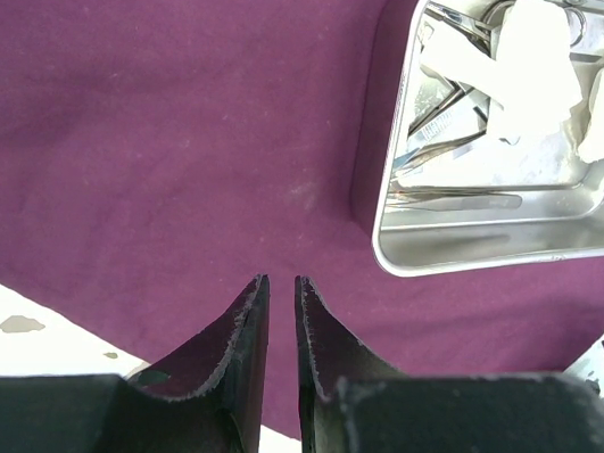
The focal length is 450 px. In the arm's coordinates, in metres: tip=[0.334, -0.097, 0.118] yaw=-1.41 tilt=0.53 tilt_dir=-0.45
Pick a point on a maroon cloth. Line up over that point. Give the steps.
Maroon cloth: pixel (149, 95)
Spot straight below the gripper: (228, 179)
Offset right in the picture ≈ -0.035 m
Offset up in the picture ≈ 0.046 m
Picture right, in the arm's axes = (cos(yaw), sin(yaw)) = (cos(-1.41), sin(-1.41)) = (0.160, -0.987)
Picture up, in the arm's axes = (-sin(yaw), cos(yaw)) = (0.987, 0.160)
Move = offset right × picture right + offset up × picture up = -0.035 × (0.160, -0.987) + 0.046 × (0.987, 0.160) = (0.040, 0.042) m
Target = tip + move = (0.334, -0.097) + (0.040, 0.042) = (0.374, -0.055) m
Length of the move = √(0.040² + 0.042²) = 0.058 m
Lined up before moving (within 0.02 m)? 0.058 ≥ 0.02, so no
